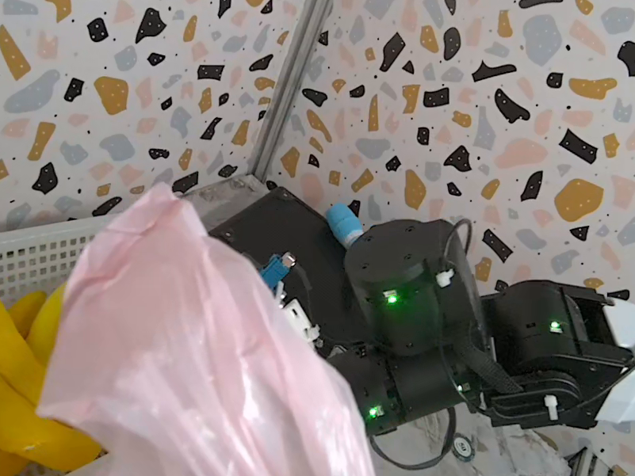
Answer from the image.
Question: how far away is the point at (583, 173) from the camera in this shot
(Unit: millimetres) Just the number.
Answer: 722

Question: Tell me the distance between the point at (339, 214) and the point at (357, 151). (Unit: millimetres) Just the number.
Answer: 136

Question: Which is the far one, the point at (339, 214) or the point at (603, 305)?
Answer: point at (339, 214)

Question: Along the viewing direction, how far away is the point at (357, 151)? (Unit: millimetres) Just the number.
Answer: 915

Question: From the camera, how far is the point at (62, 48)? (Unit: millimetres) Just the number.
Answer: 587

